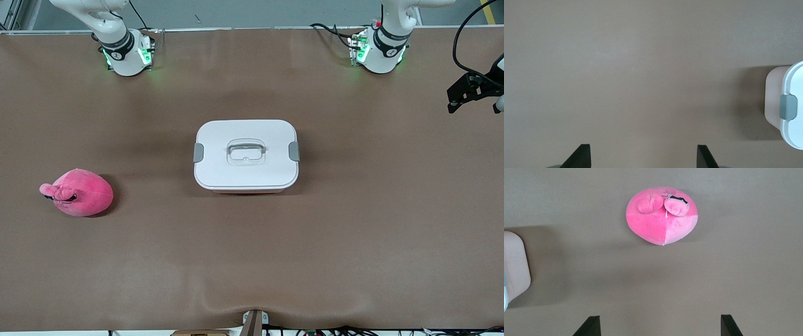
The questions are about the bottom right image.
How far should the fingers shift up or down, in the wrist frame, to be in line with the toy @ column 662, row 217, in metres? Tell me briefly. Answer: About 0.085 m up.
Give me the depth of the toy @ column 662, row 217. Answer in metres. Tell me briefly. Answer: 0.461 m from the camera.
